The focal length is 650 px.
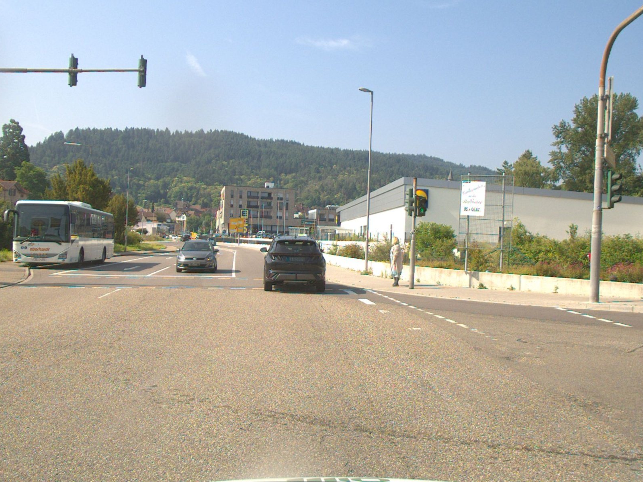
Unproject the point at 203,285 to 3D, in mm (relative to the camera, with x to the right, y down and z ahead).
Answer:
(-3934, 1412, 21603)

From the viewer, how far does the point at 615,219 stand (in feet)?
240

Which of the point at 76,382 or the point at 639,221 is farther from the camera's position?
the point at 639,221

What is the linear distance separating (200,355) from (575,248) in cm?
3671

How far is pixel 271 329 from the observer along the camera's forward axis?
36.8 feet

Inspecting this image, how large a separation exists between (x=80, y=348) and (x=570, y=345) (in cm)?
735

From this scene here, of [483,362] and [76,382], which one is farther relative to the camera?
[483,362]

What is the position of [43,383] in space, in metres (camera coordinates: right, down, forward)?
(-2.90, 1.42, 6.70)

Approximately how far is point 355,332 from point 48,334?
503cm

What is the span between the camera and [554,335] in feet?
36.7

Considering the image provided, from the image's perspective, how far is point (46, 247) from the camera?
95.5 ft

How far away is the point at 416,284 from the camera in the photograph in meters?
23.4

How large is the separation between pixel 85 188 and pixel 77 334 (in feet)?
164

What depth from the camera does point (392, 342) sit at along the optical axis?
10.2 meters

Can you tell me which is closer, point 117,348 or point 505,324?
point 117,348

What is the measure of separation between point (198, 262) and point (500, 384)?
2330cm

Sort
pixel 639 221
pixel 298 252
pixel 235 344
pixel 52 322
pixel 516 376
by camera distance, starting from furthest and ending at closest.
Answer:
pixel 639 221, pixel 298 252, pixel 52 322, pixel 235 344, pixel 516 376

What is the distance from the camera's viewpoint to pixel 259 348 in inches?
364

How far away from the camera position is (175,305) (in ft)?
49.5

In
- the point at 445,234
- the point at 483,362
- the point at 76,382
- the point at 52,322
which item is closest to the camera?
the point at 76,382

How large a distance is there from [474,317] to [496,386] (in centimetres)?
645

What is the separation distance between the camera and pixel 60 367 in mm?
7645

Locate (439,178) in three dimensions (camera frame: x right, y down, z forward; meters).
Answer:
(12.89, -6.45, 71.16)
